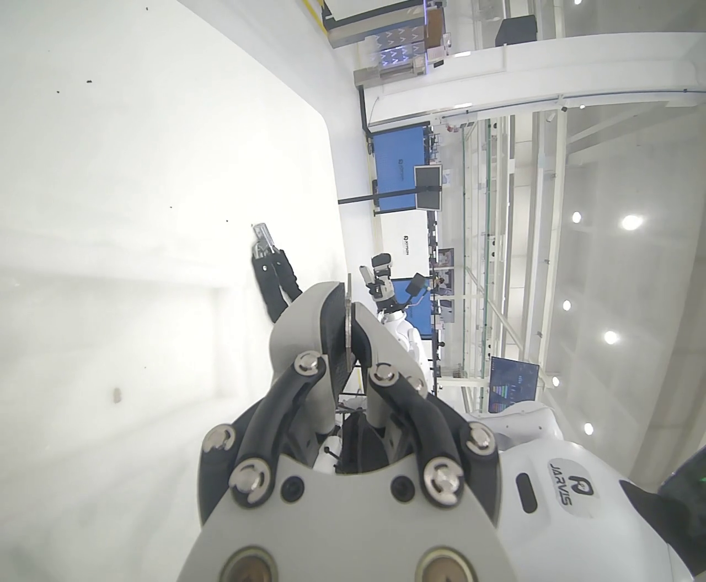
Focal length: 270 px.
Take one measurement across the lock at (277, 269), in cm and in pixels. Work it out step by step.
Real span: about 6.1 cm
Opposite edges: (255, 277), (291, 265)
Apparent span = sqrt((291 - 255)^2 + (277 - 265)^2) = 38 px
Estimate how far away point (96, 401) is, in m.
0.181
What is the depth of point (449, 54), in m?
3.272
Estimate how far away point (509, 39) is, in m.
2.895
